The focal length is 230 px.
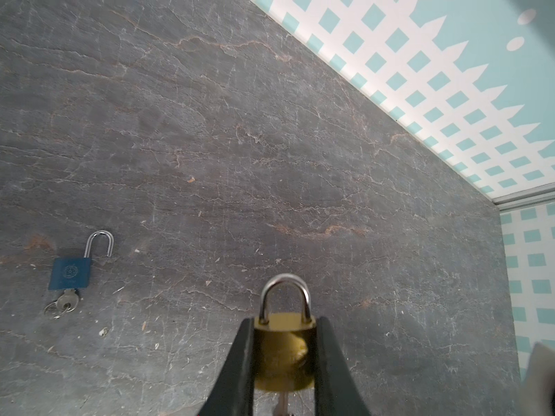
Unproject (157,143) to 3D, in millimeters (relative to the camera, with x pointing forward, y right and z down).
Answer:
(271, -140, -71)

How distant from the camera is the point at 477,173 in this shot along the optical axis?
60.6cm

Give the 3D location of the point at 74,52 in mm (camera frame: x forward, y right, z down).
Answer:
(256, -226, -162)

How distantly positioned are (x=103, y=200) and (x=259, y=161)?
183mm

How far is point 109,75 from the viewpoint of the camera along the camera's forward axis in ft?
0.872

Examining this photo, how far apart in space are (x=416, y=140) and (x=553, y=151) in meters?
0.293

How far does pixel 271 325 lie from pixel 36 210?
24.9 cm

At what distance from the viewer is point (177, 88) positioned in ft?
0.981

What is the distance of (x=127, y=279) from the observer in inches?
8.96

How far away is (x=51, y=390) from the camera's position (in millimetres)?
189

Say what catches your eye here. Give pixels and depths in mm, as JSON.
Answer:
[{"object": "held padlock", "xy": [284, 353], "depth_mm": 78}]

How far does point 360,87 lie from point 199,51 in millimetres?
355

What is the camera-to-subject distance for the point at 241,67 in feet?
1.158

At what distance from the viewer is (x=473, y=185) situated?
637 millimetres

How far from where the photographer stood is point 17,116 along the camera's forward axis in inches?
8.70

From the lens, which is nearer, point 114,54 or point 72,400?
point 72,400

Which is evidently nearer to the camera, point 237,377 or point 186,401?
point 237,377

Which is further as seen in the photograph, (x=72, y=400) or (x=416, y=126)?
(x=416, y=126)
